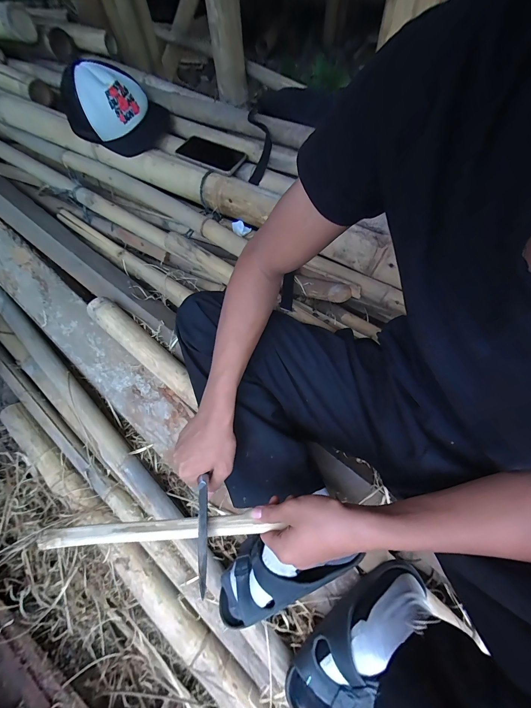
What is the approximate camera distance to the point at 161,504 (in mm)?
528

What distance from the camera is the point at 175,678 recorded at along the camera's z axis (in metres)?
0.594

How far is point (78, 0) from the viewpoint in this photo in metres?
0.658

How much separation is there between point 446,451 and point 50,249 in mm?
837

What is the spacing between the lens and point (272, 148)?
633mm

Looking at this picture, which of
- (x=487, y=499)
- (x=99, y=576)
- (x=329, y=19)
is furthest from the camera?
(x=329, y=19)

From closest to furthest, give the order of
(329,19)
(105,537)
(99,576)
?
1. (105,537)
2. (99,576)
3. (329,19)

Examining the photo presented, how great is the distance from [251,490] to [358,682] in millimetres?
280

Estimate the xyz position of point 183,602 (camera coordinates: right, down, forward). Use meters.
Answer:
(-0.147, 0.446, 0.516)

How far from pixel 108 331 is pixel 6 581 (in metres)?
0.577

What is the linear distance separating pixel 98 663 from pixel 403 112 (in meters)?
0.971

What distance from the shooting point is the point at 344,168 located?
23.8cm

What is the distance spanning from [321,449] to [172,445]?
28.7 centimetres

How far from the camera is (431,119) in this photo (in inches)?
6.98

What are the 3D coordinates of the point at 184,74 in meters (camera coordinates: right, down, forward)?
(-0.418, -1.433, 1.496)

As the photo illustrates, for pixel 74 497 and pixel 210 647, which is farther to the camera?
pixel 74 497

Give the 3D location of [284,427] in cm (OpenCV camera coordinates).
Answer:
(2.8, 11.2, 44.1)

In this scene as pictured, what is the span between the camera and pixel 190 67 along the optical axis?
1.518 meters

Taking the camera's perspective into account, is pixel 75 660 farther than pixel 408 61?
Yes

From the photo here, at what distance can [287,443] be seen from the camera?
425 millimetres

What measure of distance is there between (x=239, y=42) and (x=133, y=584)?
1.327 metres

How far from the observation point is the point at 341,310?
2.343 feet

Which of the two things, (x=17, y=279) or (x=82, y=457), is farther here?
(x=17, y=279)
